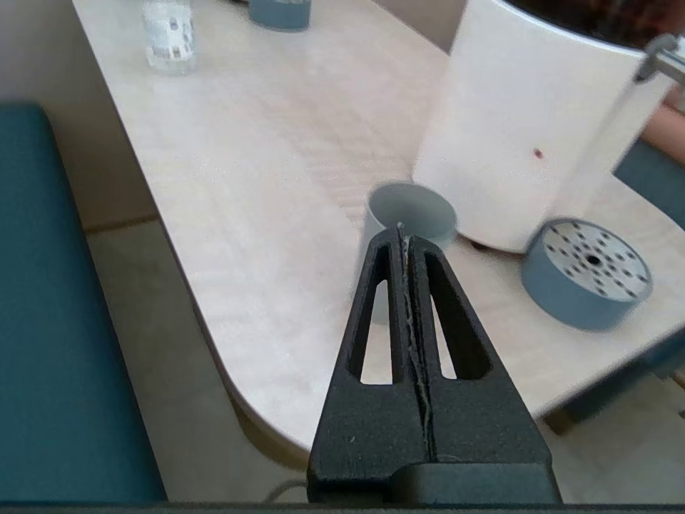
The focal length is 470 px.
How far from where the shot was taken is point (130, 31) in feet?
2.728

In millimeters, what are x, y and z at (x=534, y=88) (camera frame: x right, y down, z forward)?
(175, -153, 415)

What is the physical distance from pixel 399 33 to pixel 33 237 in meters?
0.852

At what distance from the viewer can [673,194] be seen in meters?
1.160

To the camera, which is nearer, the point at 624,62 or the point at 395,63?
the point at 624,62

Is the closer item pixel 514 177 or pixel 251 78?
pixel 514 177

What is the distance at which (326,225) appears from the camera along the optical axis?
537 millimetres

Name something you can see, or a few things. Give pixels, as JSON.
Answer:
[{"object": "cup", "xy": [411, 213]}]

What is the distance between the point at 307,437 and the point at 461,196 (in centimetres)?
30.7

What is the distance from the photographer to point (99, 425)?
637 mm

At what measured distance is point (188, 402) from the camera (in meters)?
1.136

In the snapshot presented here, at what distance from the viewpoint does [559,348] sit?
458 millimetres

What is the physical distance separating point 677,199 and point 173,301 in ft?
4.531

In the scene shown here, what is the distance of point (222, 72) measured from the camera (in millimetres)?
777

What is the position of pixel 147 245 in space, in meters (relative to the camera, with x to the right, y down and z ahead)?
(-0.607, -0.037, 1.474)

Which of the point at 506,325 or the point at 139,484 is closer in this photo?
the point at 506,325

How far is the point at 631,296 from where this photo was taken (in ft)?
1.527

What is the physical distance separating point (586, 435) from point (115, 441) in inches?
46.79
